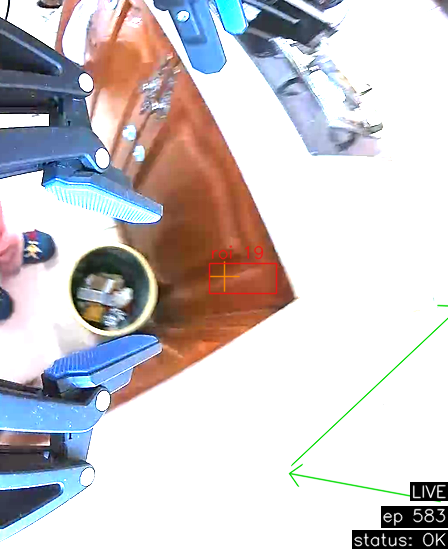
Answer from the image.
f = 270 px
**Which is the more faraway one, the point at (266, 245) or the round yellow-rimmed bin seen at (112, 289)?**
the round yellow-rimmed bin seen at (112, 289)

